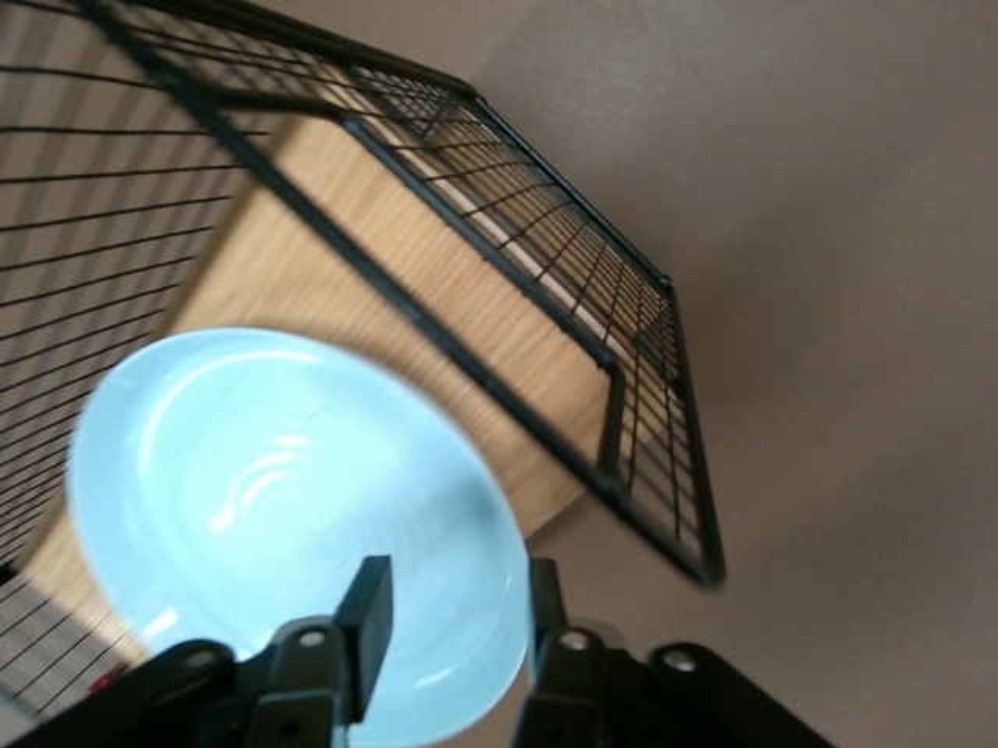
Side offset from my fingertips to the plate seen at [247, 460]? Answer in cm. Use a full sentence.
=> Centering the tool tip on the plate seen at [247, 460] calls for a sideways translation of 7.4 cm to the left.
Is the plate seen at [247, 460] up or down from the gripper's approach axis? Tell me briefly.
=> Shift up.
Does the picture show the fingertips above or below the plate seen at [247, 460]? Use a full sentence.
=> In the picture, the fingertips are below the plate seen at [247, 460].
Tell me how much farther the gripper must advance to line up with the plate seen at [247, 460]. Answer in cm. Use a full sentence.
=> The approach-axis offset between the TCP and the plate seen at [247, 460] is 4.1 cm.
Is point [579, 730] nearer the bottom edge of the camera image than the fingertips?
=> Yes.
